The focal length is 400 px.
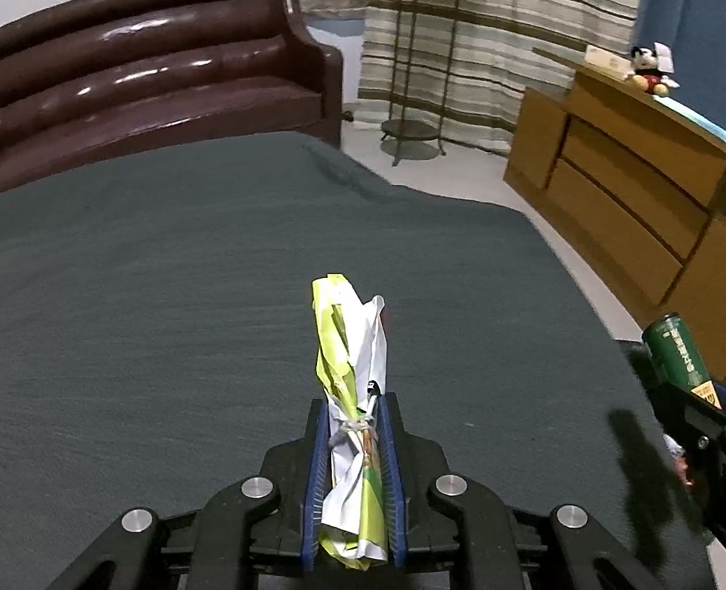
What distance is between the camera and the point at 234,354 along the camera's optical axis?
18.7cm

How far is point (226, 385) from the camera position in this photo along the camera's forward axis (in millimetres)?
173

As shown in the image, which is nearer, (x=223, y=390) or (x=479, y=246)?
(x=223, y=390)

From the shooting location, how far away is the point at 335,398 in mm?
123

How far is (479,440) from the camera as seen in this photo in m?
0.163

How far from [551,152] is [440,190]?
477mm

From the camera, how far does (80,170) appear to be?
386mm

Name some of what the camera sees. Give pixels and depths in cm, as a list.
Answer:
- dark grey cloth-covered table [123,330]: 19.1 cm
- bottle [676,350]: 13.7 cm

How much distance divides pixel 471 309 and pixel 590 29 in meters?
1.860

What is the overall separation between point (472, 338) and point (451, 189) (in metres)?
1.451

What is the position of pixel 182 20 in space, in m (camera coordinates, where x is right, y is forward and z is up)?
(-0.813, 1.350, 1.273)

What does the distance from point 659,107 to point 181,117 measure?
1.562m

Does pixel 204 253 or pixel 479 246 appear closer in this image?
pixel 204 253

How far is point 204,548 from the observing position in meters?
0.054

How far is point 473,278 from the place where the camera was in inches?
9.80

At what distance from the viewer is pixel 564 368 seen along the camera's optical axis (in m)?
0.197

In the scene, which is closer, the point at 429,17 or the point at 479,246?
the point at 479,246

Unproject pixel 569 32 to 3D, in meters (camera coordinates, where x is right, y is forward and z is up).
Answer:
(0.930, 1.307, 1.192)
